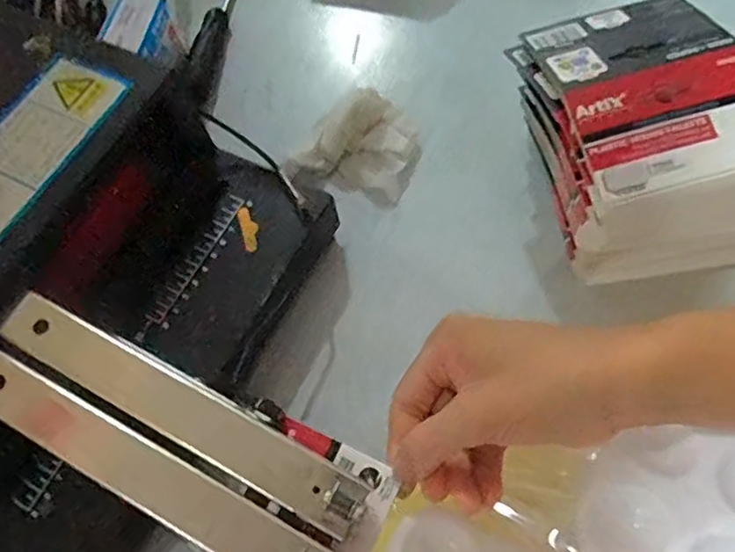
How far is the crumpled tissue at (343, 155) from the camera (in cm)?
44.4
